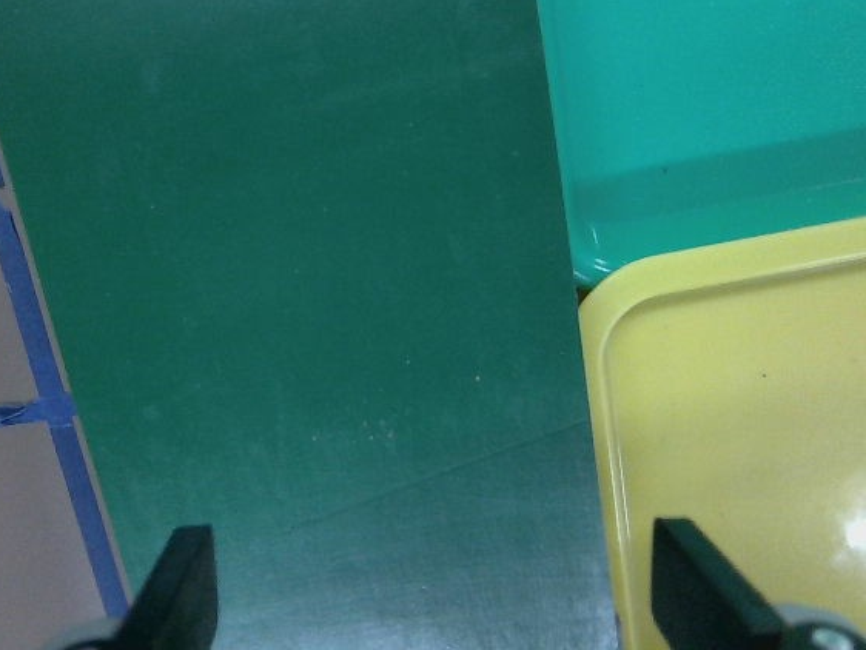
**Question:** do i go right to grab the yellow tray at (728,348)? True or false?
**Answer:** True.

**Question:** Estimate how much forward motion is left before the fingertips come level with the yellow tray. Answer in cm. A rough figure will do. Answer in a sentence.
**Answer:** The gripper's remaining advance to be level with the yellow tray is 13 cm.

